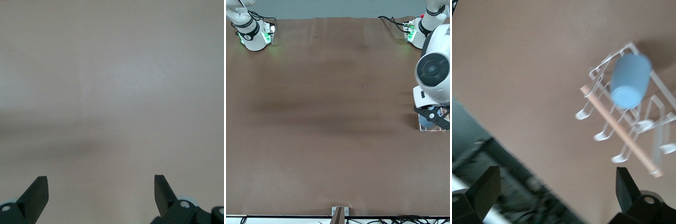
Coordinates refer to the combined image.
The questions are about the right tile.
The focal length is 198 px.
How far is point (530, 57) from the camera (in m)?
0.588
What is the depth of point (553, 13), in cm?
48.6
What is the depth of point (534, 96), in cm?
67.0
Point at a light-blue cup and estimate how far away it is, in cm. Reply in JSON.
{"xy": [630, 81], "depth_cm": 34.2}
